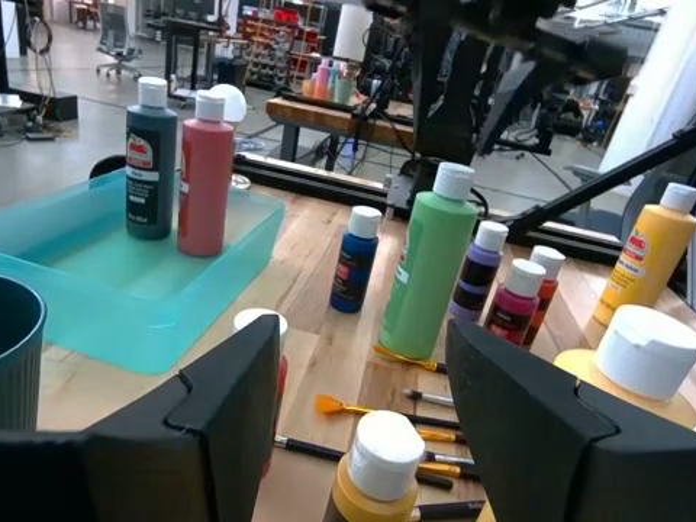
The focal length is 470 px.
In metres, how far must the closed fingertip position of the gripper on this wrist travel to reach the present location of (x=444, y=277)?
0.27

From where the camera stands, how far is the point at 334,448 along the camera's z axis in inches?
12.22

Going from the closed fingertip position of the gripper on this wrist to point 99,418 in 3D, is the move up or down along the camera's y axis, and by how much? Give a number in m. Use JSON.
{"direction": "down", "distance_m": 0.081}

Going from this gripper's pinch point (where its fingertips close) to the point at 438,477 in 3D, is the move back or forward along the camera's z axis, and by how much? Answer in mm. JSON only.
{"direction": "forward", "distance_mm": 196}

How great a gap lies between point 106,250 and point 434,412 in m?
0.36

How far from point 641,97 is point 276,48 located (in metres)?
2.48

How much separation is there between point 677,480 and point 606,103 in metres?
4.25

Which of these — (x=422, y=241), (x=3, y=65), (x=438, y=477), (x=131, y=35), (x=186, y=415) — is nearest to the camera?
(x=186, y=415)

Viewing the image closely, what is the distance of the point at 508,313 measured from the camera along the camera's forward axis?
15.85 inches

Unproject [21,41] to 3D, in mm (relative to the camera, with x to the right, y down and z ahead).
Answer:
(-2592, -1743, 3568)

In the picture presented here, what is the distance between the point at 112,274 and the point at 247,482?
1.388 feet

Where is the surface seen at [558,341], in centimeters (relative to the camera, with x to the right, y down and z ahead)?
(22.1, 8.5, 50.2)

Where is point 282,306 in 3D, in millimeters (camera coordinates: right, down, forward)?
(-65, 45, 456)

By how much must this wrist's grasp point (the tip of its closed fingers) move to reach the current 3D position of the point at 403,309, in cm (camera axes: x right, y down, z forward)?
(4.2, 2.0, 28.3)

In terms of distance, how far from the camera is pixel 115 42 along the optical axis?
13.411 ft

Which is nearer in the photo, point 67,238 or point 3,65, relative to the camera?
point 67,238

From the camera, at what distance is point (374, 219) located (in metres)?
0.42

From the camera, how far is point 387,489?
0.578 feet

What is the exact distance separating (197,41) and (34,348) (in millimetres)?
4058

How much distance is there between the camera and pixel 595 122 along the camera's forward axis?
3714 mm

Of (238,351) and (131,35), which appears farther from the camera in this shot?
(131,35)

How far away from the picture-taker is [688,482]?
0.05 metres

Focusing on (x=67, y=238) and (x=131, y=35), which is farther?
(x=131, y=35)

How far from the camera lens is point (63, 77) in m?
4.05

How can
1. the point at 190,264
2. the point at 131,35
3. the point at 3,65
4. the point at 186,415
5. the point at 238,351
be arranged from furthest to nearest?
the point at 131,35 → the point at 3,65 → the point at 190,264 → the point at 238,351 → the point at 186,415

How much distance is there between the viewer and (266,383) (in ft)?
0.29

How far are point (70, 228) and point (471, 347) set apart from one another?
480 mm
